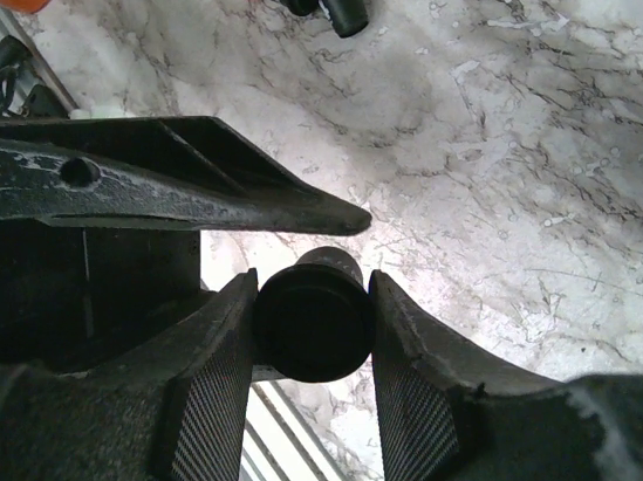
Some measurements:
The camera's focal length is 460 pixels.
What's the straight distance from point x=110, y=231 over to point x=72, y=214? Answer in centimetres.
about 4.0 cm
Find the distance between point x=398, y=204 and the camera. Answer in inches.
about 12.7 in
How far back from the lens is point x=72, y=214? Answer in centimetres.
about 12.0 cm
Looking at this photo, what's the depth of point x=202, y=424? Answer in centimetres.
about 7.3 cm
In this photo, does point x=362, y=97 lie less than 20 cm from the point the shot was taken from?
no
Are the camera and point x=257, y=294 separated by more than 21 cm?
no
